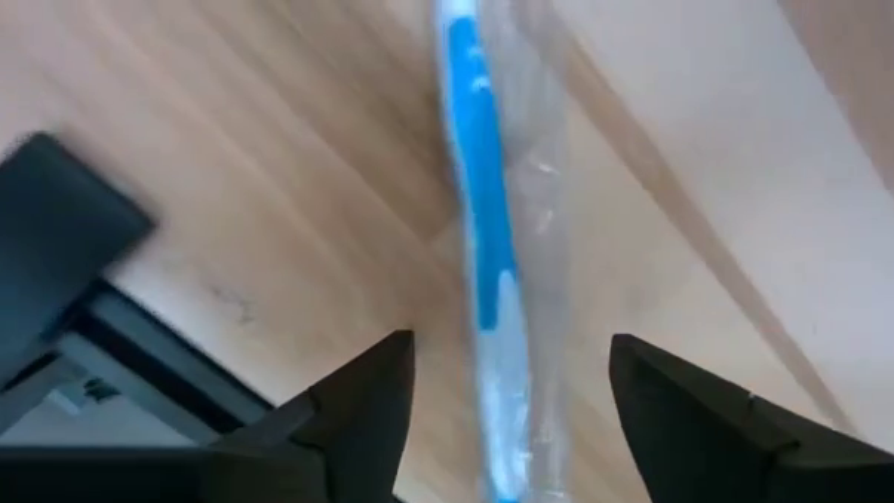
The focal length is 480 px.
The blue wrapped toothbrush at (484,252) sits 1.0 inches from the gripper's fingertips.
